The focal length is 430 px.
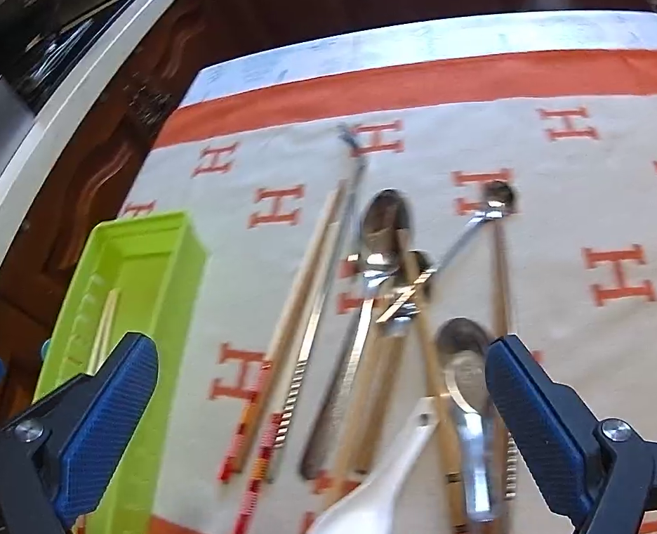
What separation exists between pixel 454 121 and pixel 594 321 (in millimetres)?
217

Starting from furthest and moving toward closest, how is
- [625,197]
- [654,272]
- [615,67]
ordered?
[615,67] > [625,197] > [654,272]

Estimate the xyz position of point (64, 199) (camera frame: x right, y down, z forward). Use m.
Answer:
(-0.359, -0.084, 0.502)

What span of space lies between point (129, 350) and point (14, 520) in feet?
0.187

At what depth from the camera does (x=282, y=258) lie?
343 millimetres

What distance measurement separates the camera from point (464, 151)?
34.0 cm

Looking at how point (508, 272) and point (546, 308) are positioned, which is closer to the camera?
point (546, 308)

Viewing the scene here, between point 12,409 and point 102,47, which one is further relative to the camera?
point 102,47

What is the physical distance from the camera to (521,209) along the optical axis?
295 mm

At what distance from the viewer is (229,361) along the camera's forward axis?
30.9cm

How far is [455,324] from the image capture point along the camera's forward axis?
257 mm

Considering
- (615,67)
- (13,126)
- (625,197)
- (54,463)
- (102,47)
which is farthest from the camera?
(102,47)

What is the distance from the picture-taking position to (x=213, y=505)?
9.90 inches

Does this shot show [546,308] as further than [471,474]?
Yes

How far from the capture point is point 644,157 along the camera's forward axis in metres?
0.277

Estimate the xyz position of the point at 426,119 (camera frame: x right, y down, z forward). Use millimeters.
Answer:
(91, -135, 374)

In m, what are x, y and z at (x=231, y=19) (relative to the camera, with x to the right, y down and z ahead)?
(-0.236, -0.598, 0.905)

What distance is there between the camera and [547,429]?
3.11 inches

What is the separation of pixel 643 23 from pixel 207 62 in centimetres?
82.2

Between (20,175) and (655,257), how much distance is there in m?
0.629

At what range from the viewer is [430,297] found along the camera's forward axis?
11.22 inches

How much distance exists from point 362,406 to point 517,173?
0.211 metres

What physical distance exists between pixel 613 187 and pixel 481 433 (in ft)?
0.686
